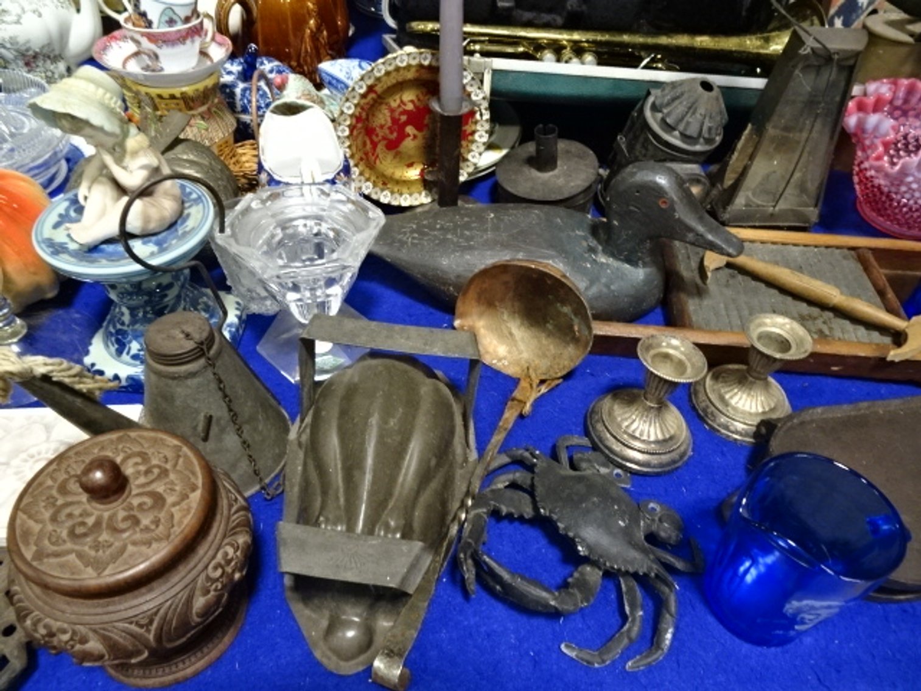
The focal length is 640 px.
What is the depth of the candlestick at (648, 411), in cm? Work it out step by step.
Opposite edges: (648, 336), (648, 474)
True size across the view: about 10.1 cm
Apparent size = 474 - 336 = 138 px
Distance = focal length * true size / apparent size = 640 * 10.1 / 138 = 46.8 cm
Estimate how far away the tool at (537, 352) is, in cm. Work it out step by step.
Opposite edges: (578, 289), (371, 672)
True size across the view: about 29.5 cm
Apparent size = sqrt((578 - 371)^2 + (672 - 289)^2) = 435 px
Distance = focal length * true size / apparent size = 640 * 29.5 / 435 = 43.4 cm
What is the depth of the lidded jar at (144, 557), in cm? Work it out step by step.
Opposite edges: (133, 428), (133, 686)
True size across the view: about 13.0 cm
Apparent size = 686 - 428 = 258 px
Distance = focal length * true size / apparent size = 640 * 13.0 / 258 = 32.2 cm
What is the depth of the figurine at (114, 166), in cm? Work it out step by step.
Opposite edges: (83, 65), (135, 235)
True size across the view: about 11.3 cm
Apparent size = sqrt((135 - 83)^2 + (235 - 65)^2) = 178 px
Distance = focal length * true size / apparent size = 640 * 11.3 / 178 = 40.6 cm
